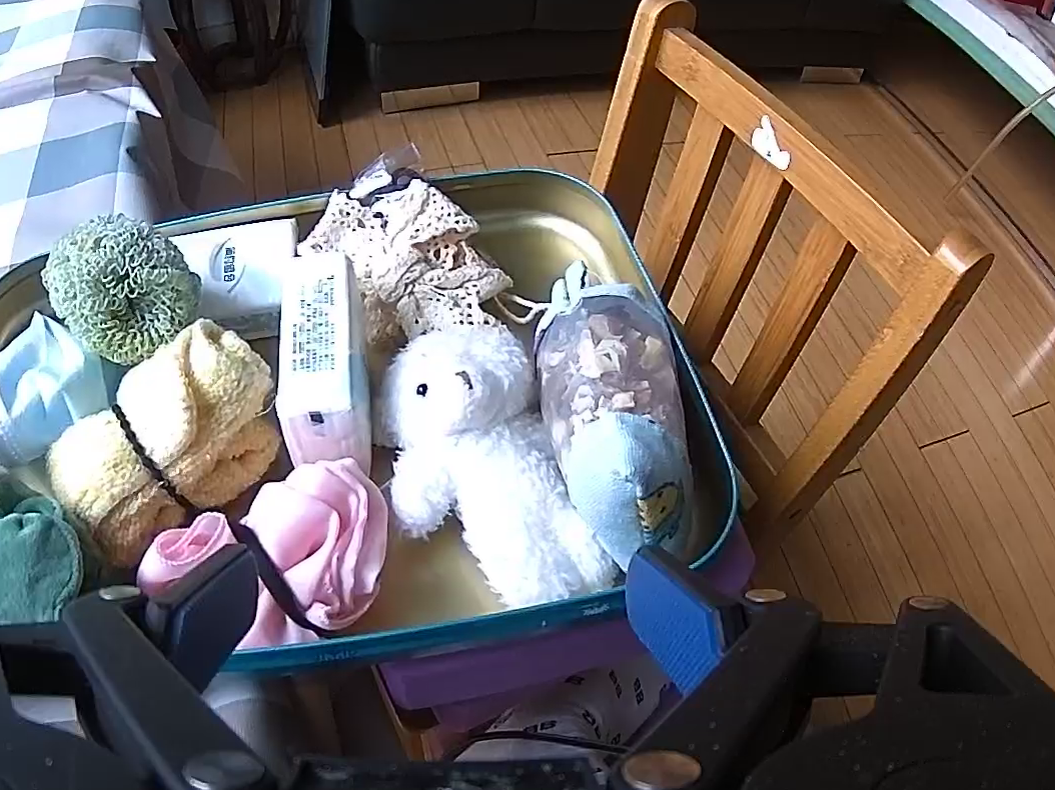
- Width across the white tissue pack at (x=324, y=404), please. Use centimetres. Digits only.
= 2.9
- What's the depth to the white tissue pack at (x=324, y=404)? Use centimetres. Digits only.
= 23.9
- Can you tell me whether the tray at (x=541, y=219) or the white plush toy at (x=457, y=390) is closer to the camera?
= white plush toy
